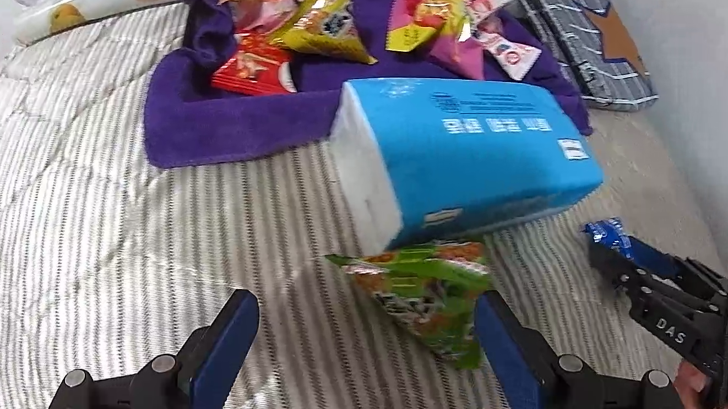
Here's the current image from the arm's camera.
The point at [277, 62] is 2.8 cm above the bed.
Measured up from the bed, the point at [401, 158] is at 5.8 cm.
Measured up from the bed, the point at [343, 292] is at 0.0 cm.
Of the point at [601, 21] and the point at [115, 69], the point at [115, 69] is lower.
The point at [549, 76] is 3.1 cm above the bed.
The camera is 16.8 cm above the bed.
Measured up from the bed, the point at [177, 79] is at 3.9 cm.
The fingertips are 4.0 cm off the bed.
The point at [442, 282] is 4.4 cm above the bed.
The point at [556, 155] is 5.9 cm above the bed.
